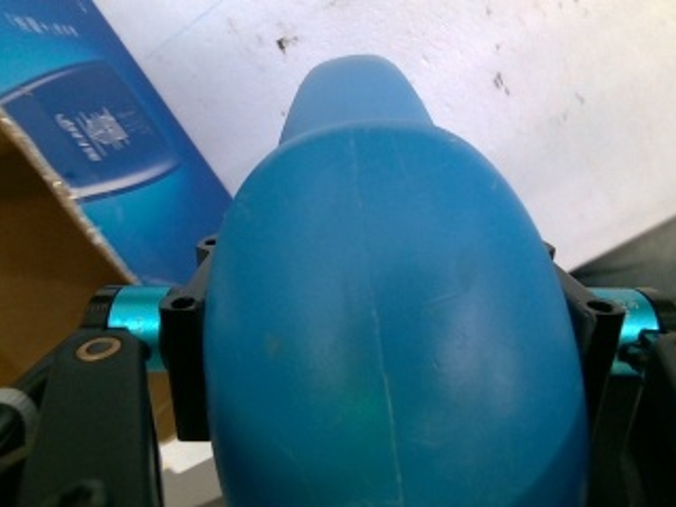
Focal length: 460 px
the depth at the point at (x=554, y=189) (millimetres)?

335

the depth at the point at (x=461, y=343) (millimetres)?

65

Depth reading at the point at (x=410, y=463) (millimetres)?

60

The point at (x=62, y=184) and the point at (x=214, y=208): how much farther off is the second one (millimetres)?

125

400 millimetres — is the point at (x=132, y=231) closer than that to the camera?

yes

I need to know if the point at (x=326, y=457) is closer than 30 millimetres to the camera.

no

